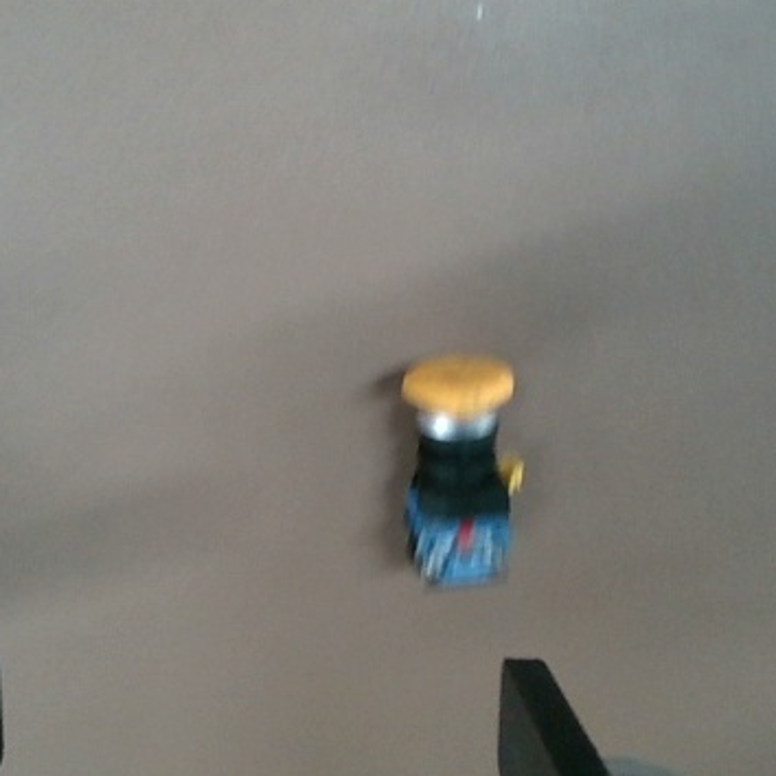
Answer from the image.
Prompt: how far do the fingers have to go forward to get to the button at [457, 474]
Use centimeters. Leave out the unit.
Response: 14.2

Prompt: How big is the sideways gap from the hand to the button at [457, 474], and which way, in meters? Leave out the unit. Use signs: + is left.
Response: -0.064

